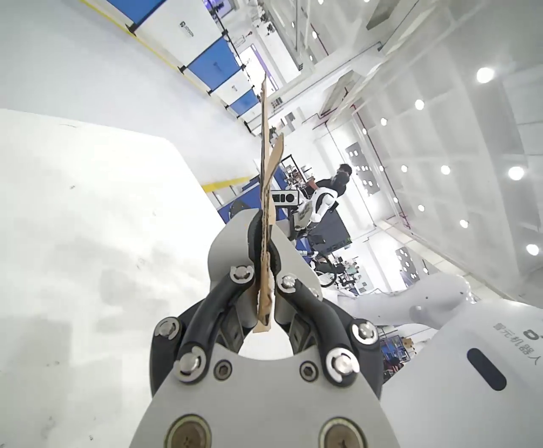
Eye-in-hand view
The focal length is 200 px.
At what distance from the camera does the lightly scuffed tabletop located at (85, 191) appear?
Somewhere near 0.338m.
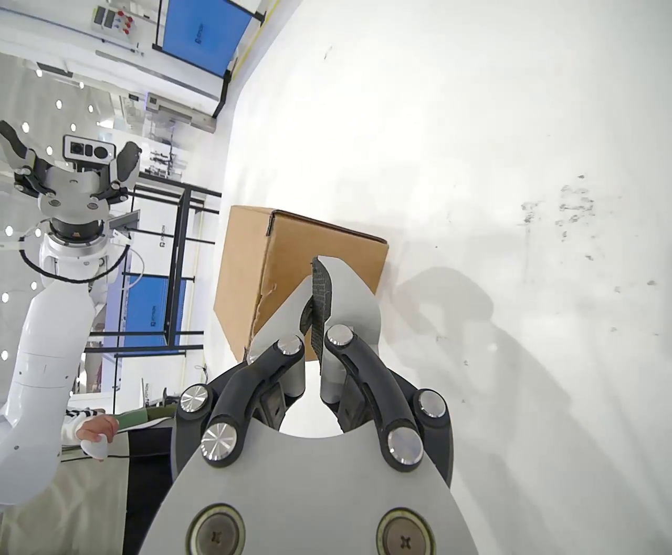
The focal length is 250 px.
At what distance from the camera does the carton located at (294, 252) appear?
Somewhere near 0.124m.
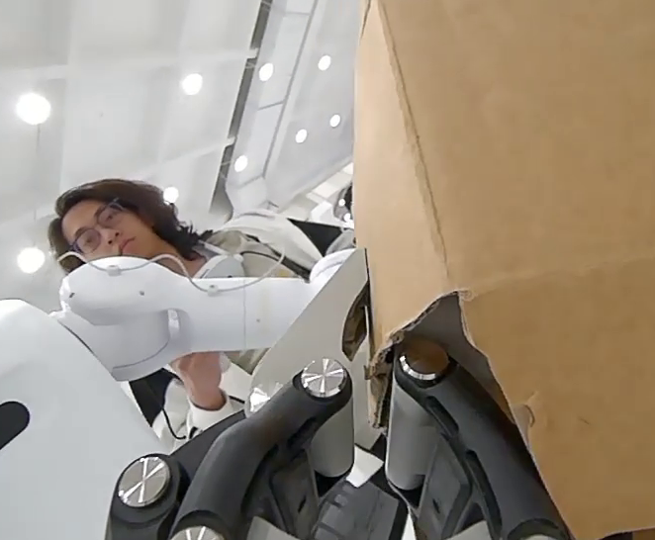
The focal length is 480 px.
At what distance from the camera does the point at (582, 493) appear?
Somewhere near 0.059m.
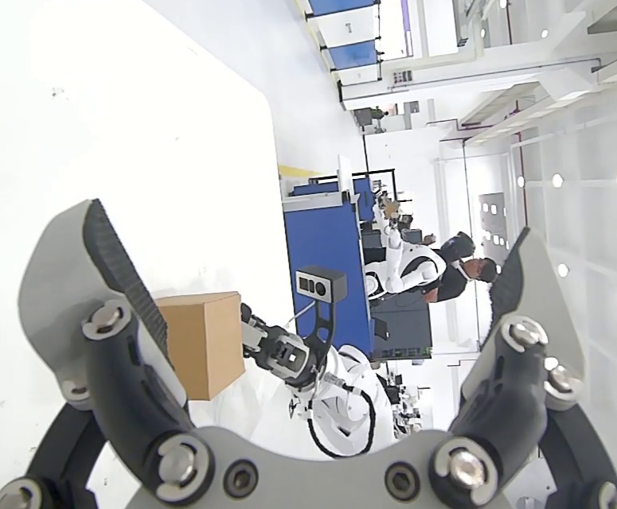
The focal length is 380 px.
At what distance from the camera does the carton located at (205, 339) appear?
Somewhere near 0.334m.
